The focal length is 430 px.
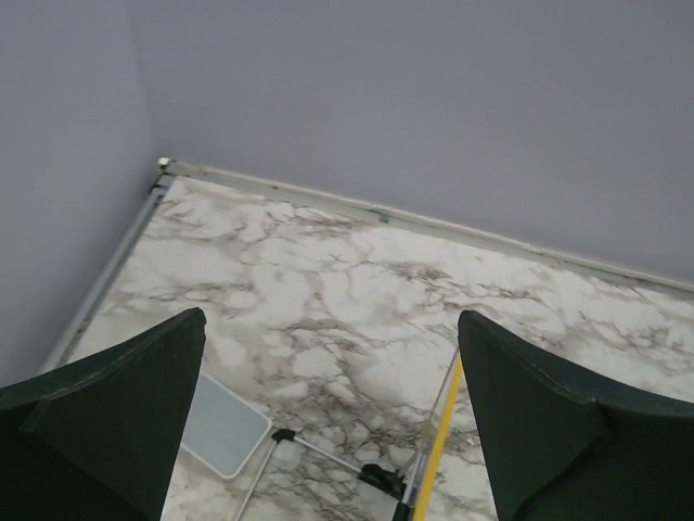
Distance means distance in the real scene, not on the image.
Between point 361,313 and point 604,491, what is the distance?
501mm

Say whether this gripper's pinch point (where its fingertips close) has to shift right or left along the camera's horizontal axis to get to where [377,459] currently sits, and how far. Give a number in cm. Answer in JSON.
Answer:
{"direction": "right", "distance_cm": 3.6}

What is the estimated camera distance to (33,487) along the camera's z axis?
2.71 inches

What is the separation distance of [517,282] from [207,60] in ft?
1.75

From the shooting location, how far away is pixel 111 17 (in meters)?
0.47

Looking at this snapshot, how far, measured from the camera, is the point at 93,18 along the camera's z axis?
0.44 meters

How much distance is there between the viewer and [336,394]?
495mm

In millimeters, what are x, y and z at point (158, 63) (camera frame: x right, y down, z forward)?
(-247, -261, 542)

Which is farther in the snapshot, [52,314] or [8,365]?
[52,314]

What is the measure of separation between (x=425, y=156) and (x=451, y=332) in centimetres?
24.9

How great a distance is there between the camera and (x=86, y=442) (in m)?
0.08

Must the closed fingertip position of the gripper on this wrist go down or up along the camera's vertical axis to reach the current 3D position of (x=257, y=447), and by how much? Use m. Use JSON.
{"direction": "down", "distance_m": 0.171}

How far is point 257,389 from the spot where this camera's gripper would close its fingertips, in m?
0.37

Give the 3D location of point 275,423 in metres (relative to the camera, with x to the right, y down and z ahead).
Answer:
(-0.082, 0.172, 0.462)

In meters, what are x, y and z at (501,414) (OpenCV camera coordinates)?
(0.038, 0.038, 0.108)

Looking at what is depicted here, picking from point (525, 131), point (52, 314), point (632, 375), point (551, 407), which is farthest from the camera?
point (632, 375)

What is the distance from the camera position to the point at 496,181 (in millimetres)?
622

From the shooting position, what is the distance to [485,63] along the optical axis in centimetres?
48.1

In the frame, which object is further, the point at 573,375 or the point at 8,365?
the point at 8,365

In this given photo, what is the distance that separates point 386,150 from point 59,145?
1.290ft

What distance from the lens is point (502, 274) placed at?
656 mm

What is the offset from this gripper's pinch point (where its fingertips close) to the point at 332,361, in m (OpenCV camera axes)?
(-0.016, 0.098, 0.369)

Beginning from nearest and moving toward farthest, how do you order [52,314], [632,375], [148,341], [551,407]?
[551,407], [148,341], [52,314], [632,375]

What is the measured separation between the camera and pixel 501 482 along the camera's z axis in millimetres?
108

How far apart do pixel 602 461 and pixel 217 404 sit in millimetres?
435

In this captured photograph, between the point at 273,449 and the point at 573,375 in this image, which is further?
the point at 273,449

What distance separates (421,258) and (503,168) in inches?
6.83
